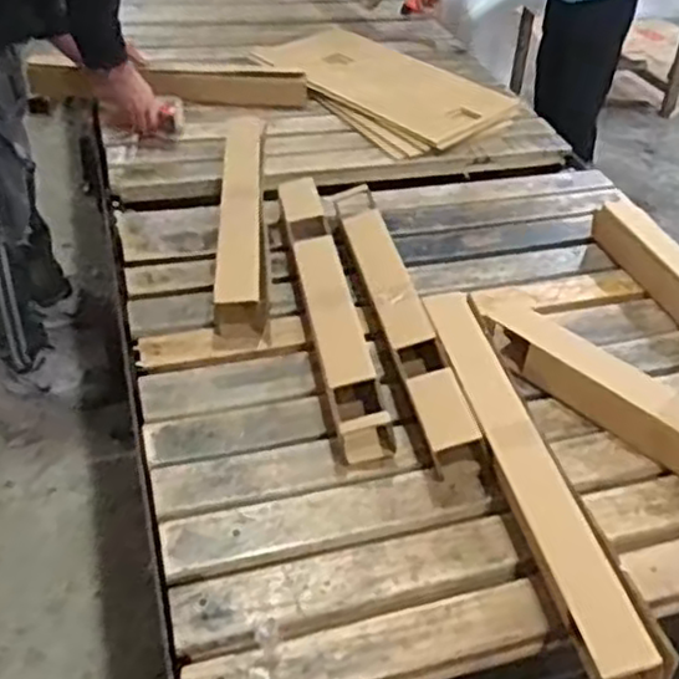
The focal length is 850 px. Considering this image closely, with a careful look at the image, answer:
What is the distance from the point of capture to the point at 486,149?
203.1cm

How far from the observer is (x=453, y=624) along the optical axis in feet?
3.601

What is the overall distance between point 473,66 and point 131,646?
5.566 ft

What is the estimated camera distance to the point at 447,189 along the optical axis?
184.5 centimetres

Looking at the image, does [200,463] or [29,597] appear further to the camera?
[29,597]

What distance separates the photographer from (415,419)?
1.334 m

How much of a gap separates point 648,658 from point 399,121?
1.377 m

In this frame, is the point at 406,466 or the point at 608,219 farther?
the point at 608,219

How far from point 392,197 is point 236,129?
0.426m

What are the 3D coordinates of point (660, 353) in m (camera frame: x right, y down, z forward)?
(0.580, 0.026, 1.505)

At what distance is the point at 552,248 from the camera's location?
5.708ft

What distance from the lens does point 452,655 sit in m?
1.062

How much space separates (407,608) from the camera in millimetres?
1129

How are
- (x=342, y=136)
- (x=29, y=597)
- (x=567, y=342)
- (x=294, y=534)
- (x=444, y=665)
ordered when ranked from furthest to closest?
(x=342, y=136) → (x=29, y=597) → (x=567, y=342) → (x=294, y=534) → (x=444, y=665)

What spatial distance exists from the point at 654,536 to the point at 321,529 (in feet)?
1.564

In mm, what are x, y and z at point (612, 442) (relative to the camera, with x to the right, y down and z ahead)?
(435, 163, 1346)

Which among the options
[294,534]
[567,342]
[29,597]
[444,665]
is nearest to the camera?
[444,665]

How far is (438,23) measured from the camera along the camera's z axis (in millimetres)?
2725

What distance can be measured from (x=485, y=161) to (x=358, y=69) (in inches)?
16.97

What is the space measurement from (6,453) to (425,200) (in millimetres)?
1091

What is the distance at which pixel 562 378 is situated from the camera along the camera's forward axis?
1.415 m

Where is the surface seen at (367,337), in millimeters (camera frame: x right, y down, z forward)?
(49, -4, 1458)

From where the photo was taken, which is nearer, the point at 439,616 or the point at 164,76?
the point at 439,616
